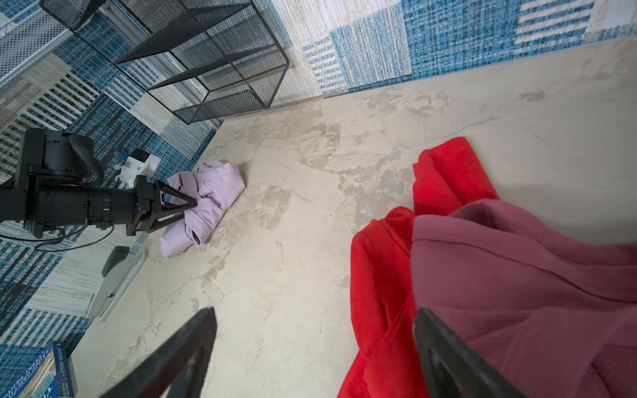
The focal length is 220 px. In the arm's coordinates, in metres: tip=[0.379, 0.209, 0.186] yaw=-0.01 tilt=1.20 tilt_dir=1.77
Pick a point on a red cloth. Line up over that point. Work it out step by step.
Red cloth: at (452, 183)
Spot straight below the gripper: (368, 346)
Offset right in the image ≈ 0.100 m
Offset up in the image ≈ 0.148 m
Image right, in the arm's axes = (cos(yaw), sin(yaw)) = (cos(-0.01), sin(-0.01)) = (1.000, -0.010)
Image up, in the arm's axes = (-sin(yaw), cos(yaw)) = (0.010, 1.000)
Move = offset right × image right + offset up × image up = 0.100 × (1.000, -0.010) + 0.148 × (0.010, 1.000) = (0.101, 0.147) m
New position = tip + move = (0.379, 0.209) + (0.101, 0.147) = (0.480, 0.356) m
Length of the move = √(0.101² + 0.147²) = 0.178 m
Lined up before the move (within 0.02 m)? 0.178 ≥ 0.02, so no
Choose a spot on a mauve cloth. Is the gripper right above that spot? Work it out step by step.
Mauve cloth: at (534, 295)
Spot straight below the gripper: (368, 346)
Offset right in the image ≈ 0.095 m
Offset up in the image ≈ 0.015 m
Image right, in the arm's axes = (cos(yaw), sin(yaw)) = (cos(-0.01), sin(-0.01)) = (1.000, -0.010)
Image up, in the arm's axes = (-sin(yaw), cos(yaw)) = (0.010, 1.000)
Move = offset right × image right + offset up × image up = 0.095 × (1.000, -0.010) + 0.015 × (0.010, 1.000) = (0.095, 0.014) m
New position = tip + move = (0.379, 0.209) + (0.095, 0.014) = (0.474, 0.223) m
Length of the move = √(0.095² + 0.014²) = 0.096 m
Lined up (within 0.02 m)? 0.096 ≥ 0.02, so no
